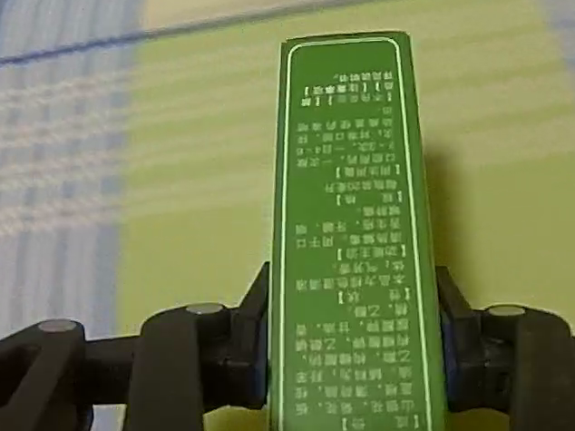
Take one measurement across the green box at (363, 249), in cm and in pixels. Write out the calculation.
True span ≈ 2.6 cm
Edges: (272, 253), (431, 247)
Span in the image = √((431 − 272)² + (253 − 247)²) = 159 px
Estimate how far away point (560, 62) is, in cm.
21.5
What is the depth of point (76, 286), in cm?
18.6
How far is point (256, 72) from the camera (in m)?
0.226
